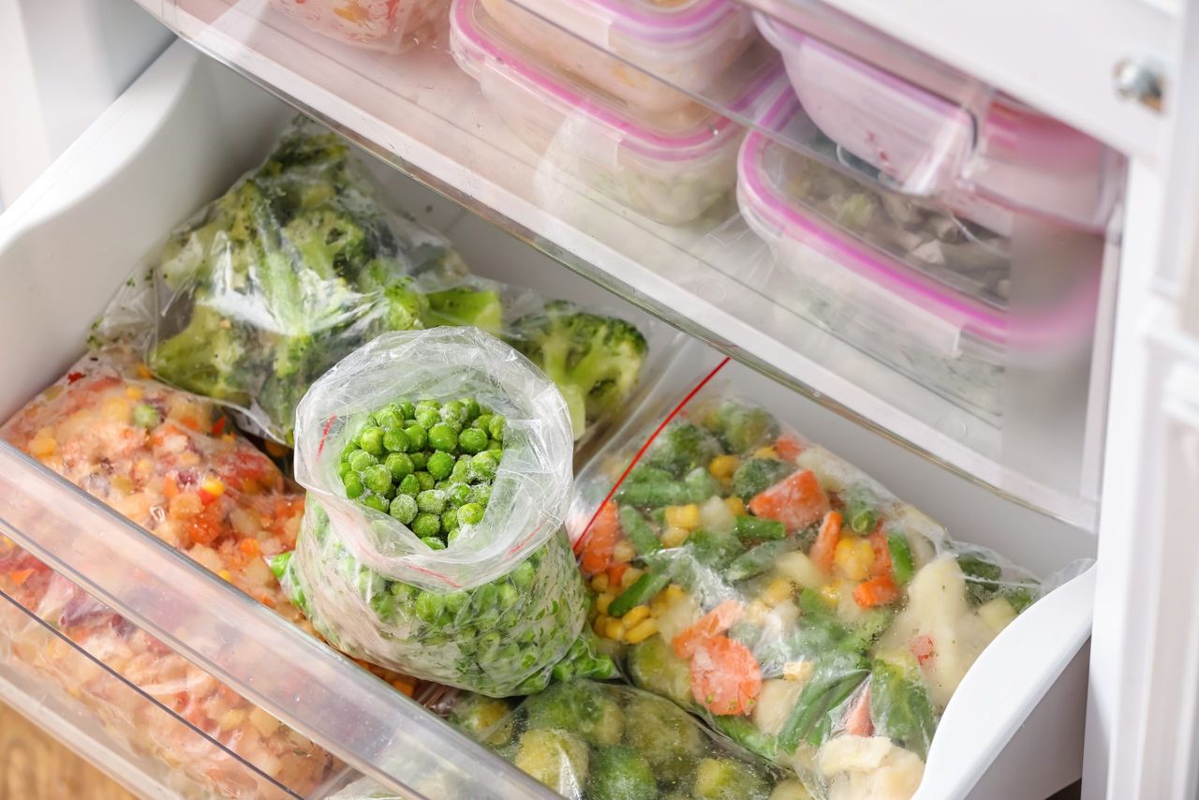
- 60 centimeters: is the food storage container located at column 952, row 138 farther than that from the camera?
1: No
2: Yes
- 2
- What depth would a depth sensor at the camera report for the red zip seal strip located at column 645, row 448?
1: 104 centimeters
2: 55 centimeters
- 1
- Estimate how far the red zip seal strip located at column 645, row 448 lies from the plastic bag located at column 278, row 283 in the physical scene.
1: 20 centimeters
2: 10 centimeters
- 1
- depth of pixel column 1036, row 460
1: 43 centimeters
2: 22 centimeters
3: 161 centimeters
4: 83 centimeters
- 4
